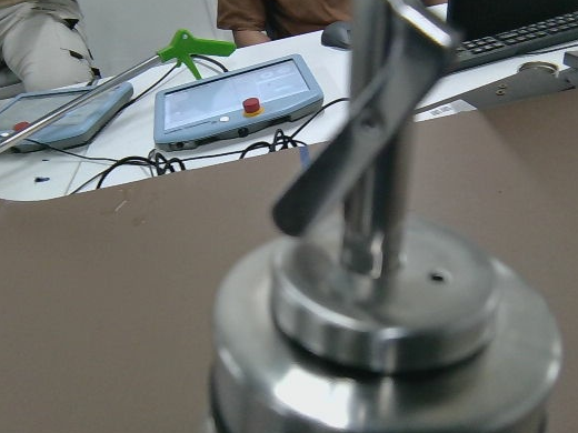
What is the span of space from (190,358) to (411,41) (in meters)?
0.324

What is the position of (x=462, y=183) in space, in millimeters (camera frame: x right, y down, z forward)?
(167, -32, 491)

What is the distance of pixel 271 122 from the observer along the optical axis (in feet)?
2.771

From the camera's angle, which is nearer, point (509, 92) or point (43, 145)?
point (509, 92)

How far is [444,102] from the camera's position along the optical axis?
2.264 feet

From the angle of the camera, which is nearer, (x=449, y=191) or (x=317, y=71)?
(x=449, y=191)

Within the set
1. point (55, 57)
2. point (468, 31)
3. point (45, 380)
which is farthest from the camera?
point (55, 57)

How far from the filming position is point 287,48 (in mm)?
1138

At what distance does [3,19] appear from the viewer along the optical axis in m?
1.423

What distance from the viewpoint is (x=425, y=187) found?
49.8 centimetres

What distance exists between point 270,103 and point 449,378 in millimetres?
774

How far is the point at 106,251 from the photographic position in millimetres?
518

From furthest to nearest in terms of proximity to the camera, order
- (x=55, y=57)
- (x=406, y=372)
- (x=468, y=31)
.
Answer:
(x=55, y=57) → (x=468, y=31) → (x=406, y=372)

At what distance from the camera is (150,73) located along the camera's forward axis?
1166mm

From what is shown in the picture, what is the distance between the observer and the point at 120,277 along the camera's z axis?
19.01 inches

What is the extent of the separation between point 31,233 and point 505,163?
50.3cm

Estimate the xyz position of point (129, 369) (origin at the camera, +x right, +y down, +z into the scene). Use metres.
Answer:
(-0.122, 0.117, 0.394)

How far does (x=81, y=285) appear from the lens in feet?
1.586

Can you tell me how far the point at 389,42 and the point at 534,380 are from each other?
100 mm

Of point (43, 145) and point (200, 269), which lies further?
point (43, 145)

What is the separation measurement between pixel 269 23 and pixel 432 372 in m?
1.425

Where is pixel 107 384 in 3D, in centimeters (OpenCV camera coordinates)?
(-13.6, 12.6, 38.7)

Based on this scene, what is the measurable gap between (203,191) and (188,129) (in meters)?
0.328
